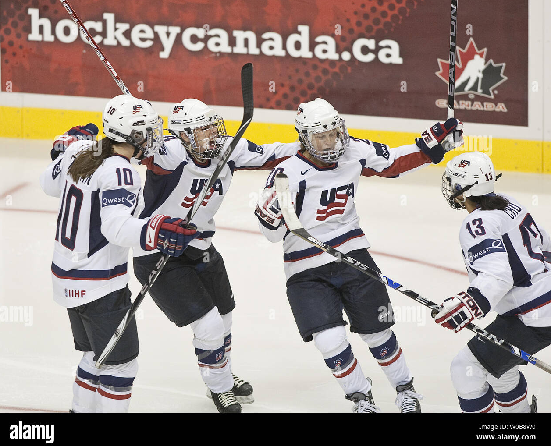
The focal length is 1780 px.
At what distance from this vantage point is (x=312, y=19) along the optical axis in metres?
15.5

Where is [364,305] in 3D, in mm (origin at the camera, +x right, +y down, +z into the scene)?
(368, 342, 7372)

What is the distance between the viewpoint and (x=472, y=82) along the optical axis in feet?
48.8

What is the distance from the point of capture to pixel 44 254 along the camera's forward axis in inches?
464

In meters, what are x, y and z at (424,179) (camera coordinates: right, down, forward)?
(1.27, -0.37, 15.20)

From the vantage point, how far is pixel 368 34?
50.3ft

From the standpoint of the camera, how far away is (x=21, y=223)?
1293cm

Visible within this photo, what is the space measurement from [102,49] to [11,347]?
7557 millimetres

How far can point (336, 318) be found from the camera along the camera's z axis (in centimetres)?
721

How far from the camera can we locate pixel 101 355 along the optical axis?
21.4 feet

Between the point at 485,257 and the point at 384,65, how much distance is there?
29.5 feet

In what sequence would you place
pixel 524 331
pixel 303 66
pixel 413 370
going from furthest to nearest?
1. pixel 303 66
2. pixel 413 370
3. pixel 524 331

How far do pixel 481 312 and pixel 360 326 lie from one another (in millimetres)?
1110

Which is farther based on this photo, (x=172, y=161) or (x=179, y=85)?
(x=179, y=85)

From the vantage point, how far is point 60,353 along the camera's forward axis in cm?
891

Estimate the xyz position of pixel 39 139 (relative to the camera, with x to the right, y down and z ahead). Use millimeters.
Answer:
(-2243, -797, 16902)

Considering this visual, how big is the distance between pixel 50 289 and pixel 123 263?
4.01 meters

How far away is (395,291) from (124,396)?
4.28 meters

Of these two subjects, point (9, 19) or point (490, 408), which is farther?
point (9, 19)

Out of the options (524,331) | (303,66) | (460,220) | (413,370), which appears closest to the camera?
(524,331)

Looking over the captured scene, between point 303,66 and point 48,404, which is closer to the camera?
point 48,404

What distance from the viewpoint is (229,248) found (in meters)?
12.1

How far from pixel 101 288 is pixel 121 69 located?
9.84 meters
